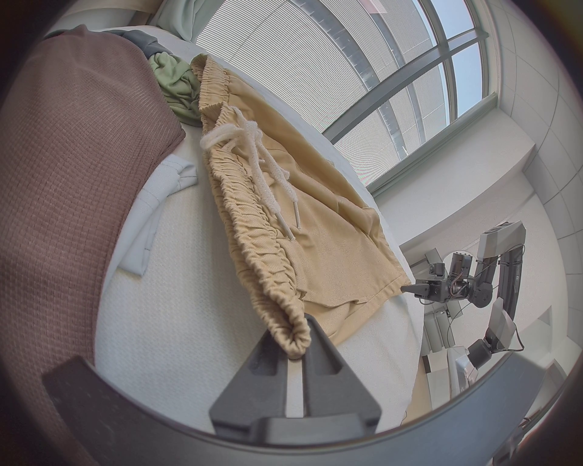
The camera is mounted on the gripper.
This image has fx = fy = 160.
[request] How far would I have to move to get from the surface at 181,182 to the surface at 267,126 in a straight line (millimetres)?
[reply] 117
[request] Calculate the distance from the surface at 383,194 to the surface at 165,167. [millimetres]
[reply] 2237
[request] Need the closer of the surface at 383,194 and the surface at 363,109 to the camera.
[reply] surface at 363,109
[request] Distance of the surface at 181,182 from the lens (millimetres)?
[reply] 90
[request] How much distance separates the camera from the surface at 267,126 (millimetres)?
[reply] 154
